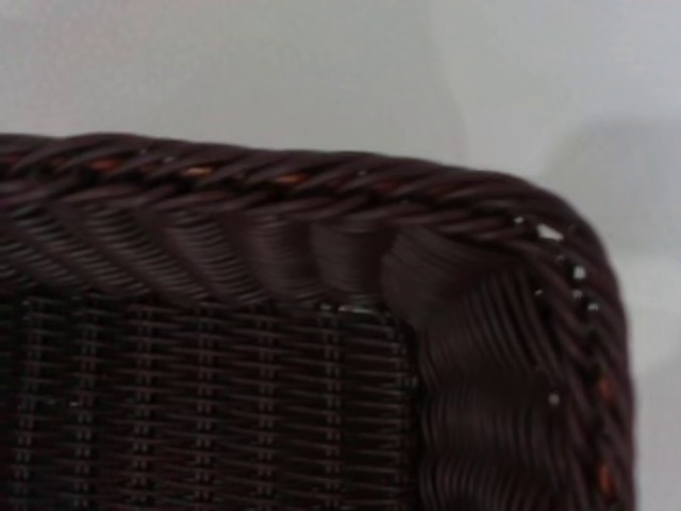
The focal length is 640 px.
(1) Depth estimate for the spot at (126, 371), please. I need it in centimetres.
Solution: About 23.4 centimeters
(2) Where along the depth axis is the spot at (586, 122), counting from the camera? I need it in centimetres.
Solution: About 24.6 centimeters
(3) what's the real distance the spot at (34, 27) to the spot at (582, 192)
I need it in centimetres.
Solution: About 21.7 centimeters
